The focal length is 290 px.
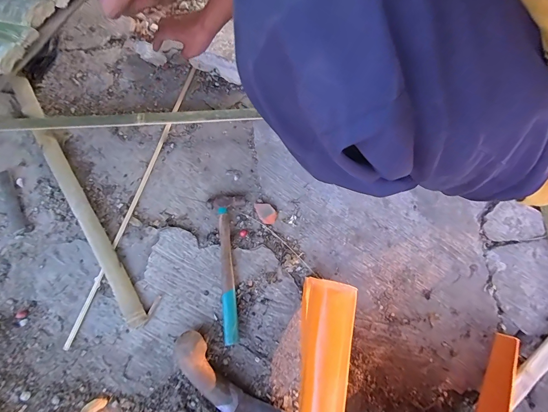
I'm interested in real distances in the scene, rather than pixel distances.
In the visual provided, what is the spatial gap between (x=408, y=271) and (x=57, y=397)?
2.215ft

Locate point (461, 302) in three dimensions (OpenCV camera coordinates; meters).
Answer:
(0.344, 0.177, 0.526)

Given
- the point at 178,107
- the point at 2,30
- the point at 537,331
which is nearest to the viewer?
the point at 2,30

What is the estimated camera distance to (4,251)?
57.8 centimetres

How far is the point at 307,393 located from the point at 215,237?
370 mm

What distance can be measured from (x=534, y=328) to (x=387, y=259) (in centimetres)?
26.4

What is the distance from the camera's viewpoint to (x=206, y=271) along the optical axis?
571 millimetres

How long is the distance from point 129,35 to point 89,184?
1.298 feet

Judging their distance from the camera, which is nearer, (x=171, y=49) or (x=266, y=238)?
(x=266, y=238)

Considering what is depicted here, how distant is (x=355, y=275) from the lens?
1.839ft

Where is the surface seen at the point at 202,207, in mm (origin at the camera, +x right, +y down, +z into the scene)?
(-153, 3, 611)

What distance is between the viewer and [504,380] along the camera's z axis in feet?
1.431

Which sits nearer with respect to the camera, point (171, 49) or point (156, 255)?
point (156, 255)

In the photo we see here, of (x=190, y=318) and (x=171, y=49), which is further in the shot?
(x=171, y=49)

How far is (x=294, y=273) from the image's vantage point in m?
0.576

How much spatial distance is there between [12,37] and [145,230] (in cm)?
37.9

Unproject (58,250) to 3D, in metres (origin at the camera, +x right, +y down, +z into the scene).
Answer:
(-0.437, 0.090, 0.582)

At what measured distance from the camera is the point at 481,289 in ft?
1.736

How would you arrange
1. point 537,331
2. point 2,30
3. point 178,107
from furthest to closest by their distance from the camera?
point 178,107, point 537,331, point 2,30

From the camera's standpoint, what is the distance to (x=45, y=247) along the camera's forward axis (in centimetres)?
58.5

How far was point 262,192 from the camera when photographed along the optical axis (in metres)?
0.626

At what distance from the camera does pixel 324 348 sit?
0.277m

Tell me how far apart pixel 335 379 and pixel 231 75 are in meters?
0.640
